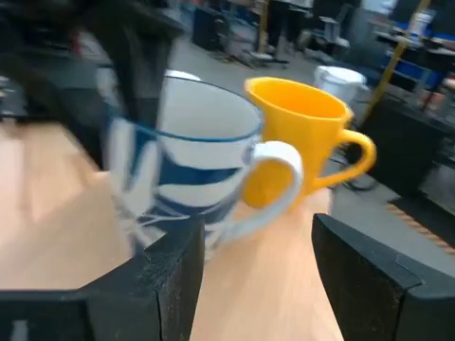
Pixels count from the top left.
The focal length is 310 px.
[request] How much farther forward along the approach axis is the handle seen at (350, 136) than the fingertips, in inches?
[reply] 5.9 inches
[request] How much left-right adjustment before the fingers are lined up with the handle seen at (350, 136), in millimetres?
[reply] 85 millimetres to the right
